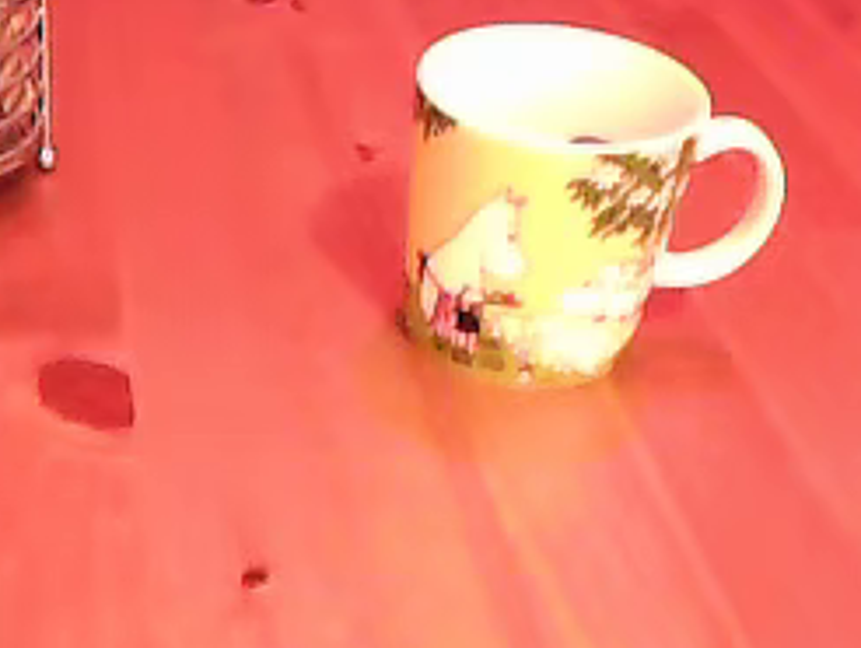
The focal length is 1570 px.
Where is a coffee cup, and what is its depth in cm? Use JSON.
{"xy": [547, 204], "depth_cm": 41.5}
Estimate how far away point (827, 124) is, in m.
0.622
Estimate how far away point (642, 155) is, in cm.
40.9
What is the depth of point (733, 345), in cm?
48.8
